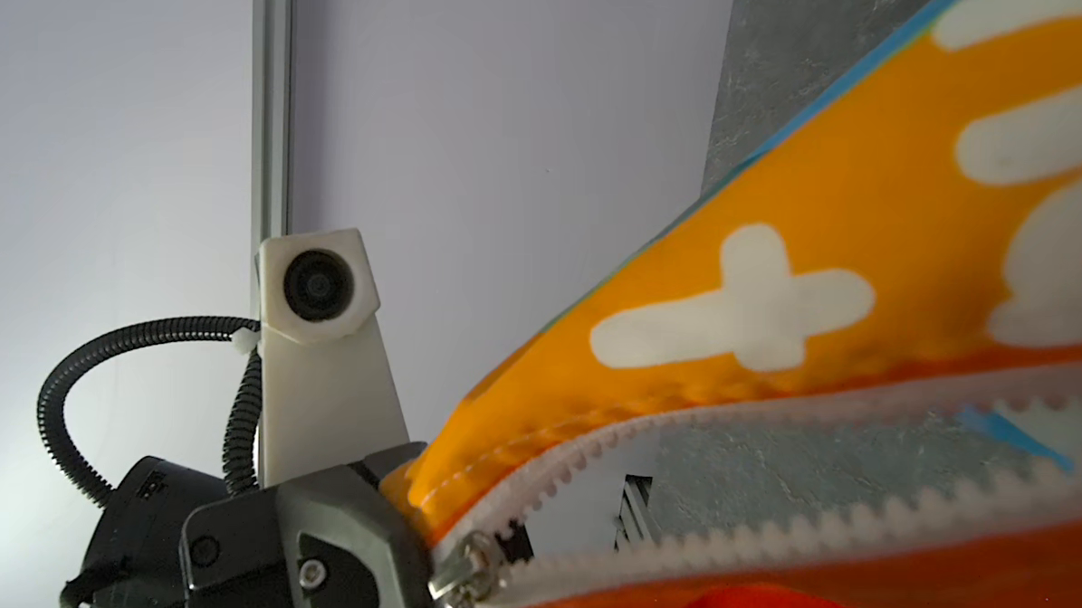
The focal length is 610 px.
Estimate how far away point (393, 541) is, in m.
0.117
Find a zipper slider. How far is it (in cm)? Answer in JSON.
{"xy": [469, 575], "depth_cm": 10.4}
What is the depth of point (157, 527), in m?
0.236
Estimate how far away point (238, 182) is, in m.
0.580
